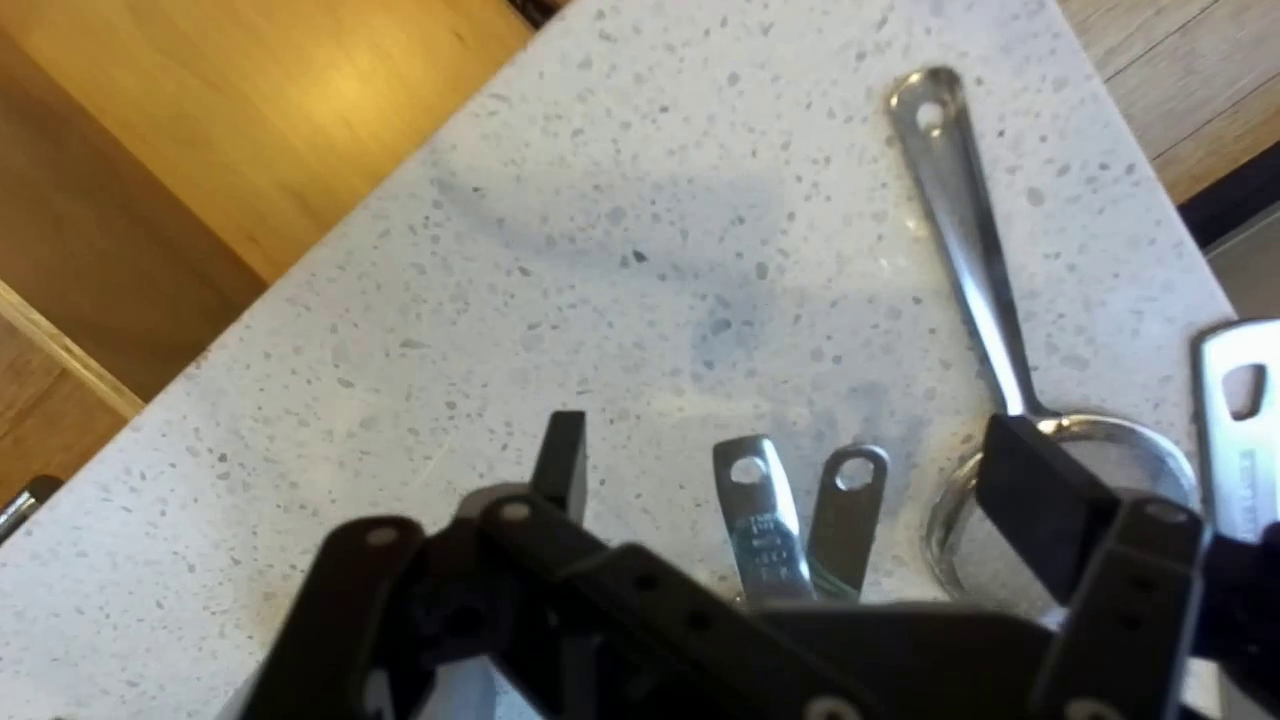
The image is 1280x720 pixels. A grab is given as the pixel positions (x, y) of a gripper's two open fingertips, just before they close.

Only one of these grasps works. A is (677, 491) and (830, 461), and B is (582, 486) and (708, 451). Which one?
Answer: A

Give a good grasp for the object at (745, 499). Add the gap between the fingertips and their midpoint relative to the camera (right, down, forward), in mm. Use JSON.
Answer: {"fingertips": [[681, 486], [823, 452]], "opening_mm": 41, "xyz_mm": [30, 30, 205]}

